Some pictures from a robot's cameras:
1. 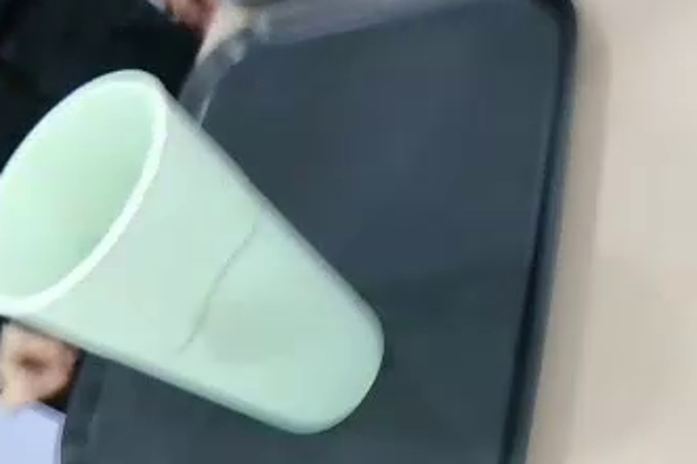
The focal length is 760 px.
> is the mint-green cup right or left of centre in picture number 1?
left
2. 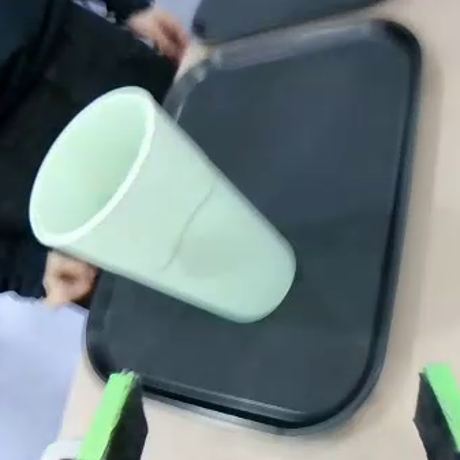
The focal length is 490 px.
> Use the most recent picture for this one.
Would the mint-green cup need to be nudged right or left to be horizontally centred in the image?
right
